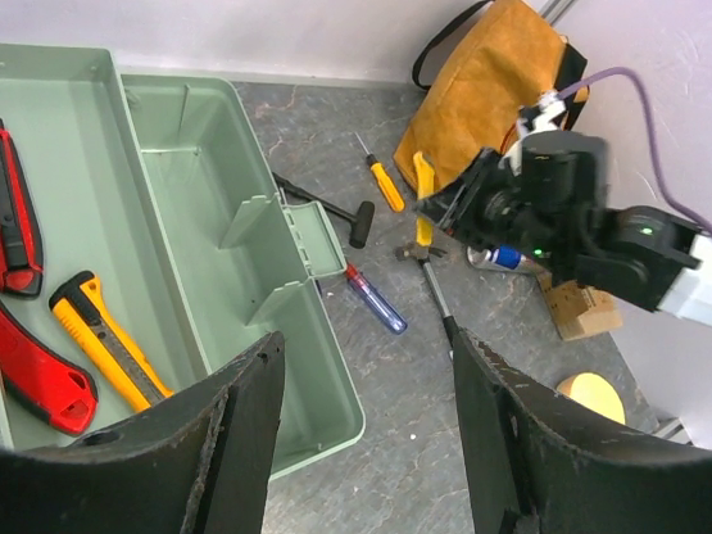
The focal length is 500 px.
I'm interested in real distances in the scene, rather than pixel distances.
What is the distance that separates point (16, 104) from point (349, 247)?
15.63 inches

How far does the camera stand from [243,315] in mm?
580

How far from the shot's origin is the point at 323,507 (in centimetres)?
52.3

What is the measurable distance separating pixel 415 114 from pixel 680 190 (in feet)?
1.443

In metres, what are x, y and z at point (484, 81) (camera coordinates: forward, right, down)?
(0.716, 0.184, -0.266)

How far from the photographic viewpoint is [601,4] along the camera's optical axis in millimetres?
839

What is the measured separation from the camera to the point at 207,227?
1.999 ft

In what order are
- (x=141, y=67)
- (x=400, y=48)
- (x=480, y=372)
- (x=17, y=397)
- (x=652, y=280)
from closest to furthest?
1. (x=480, y=372)
2. (x=17, y=397)
3. (x=652, y=280)
4. (x=141, y=67)
5. (x=400, y=48)

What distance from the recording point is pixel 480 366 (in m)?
0.111

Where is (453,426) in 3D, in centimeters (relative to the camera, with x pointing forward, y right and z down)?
(63.6, 12.5, 20.5)

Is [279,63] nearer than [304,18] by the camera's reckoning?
No

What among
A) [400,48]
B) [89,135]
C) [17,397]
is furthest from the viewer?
[400,48]

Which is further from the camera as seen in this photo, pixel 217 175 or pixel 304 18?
pixel 304 18

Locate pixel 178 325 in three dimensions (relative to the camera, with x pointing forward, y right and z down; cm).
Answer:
(40.7, -14.2, 4.7)

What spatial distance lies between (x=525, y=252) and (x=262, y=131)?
1.398 feet

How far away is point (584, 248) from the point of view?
0.413 metres

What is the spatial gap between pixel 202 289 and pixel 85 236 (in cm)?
17.1

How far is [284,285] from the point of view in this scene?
50.0 centimetres

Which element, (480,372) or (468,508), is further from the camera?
(468,508)

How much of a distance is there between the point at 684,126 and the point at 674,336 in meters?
0.340

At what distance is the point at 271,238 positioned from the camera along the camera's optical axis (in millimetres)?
558

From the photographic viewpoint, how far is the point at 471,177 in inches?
20.42

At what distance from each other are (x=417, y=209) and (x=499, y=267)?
24.2 centimetres
